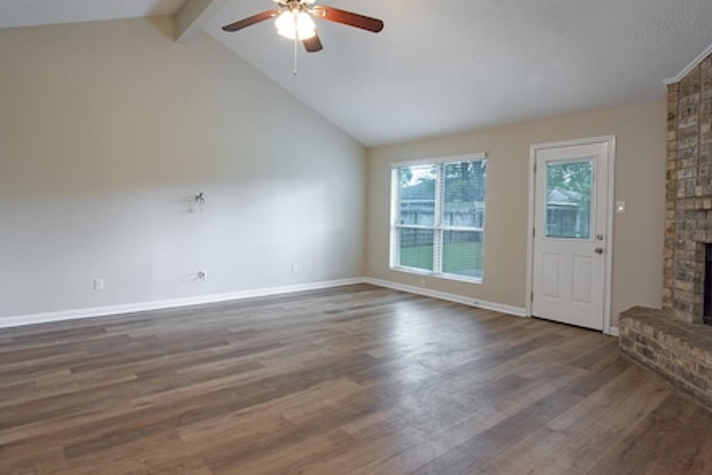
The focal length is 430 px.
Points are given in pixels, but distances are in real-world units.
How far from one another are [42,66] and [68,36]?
44cm

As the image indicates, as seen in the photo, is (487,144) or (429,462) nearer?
(429,462)

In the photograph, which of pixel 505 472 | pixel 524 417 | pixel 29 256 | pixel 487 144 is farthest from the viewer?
pixel 487 144

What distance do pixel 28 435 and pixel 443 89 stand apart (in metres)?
4.64

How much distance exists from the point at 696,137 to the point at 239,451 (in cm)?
417

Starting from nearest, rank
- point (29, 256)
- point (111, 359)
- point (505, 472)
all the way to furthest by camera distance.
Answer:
point (505, 472)
point (111, 359)
point (29, 256)

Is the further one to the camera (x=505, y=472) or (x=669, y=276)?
(x=669, y=276)

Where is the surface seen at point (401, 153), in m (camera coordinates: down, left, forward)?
(-1.34, -0.74, 6.75)

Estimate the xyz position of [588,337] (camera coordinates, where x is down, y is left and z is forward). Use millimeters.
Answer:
(998, -2359, 4334)

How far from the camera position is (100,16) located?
4.73 meters

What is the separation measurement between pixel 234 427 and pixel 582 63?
13.3 feet

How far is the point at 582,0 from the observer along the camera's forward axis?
10.2ft

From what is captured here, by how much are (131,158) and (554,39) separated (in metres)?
4.68

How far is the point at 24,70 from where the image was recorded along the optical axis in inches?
177

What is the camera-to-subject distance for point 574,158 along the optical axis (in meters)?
4.65

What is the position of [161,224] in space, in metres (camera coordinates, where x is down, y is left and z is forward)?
(-0.17, 2.37, 5.36)

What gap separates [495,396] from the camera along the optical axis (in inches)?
117

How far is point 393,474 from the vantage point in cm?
212

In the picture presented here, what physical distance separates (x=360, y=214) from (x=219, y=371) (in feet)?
14.2

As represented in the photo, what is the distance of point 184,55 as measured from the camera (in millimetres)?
5351

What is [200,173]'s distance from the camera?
5584mm

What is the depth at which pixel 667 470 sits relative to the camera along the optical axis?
2135 millimetres
